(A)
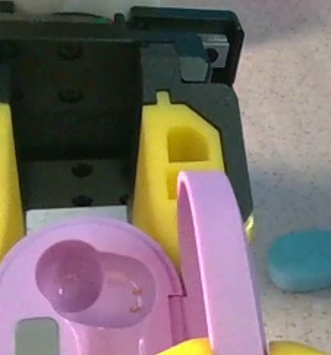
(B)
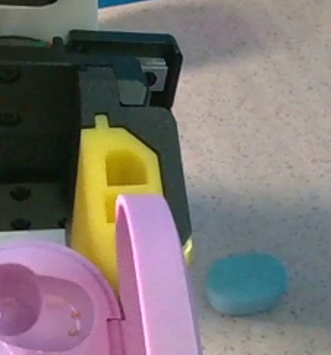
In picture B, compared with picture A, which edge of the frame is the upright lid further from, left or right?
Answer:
right
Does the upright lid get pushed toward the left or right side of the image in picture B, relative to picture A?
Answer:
left
